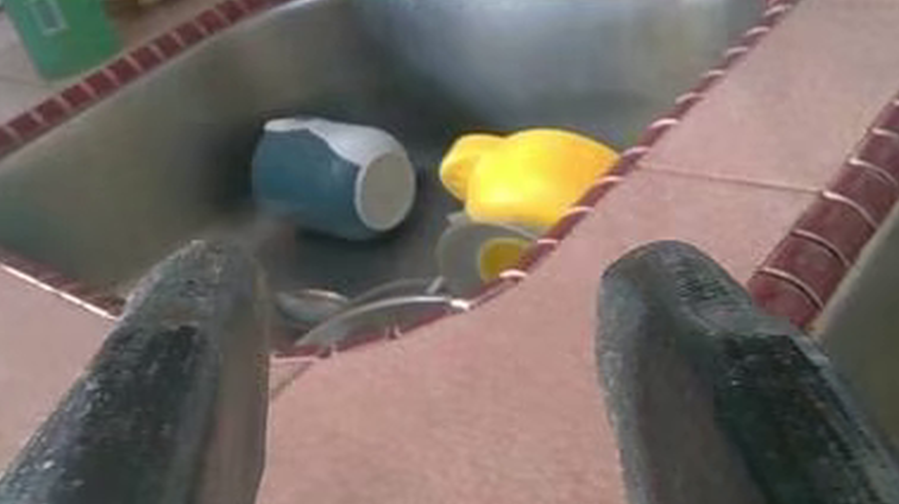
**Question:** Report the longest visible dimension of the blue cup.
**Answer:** Approximately 11.3 cm

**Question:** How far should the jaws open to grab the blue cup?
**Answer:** Approximately 7.1 cm

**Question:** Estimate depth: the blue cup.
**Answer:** Approximately 61.9 cm

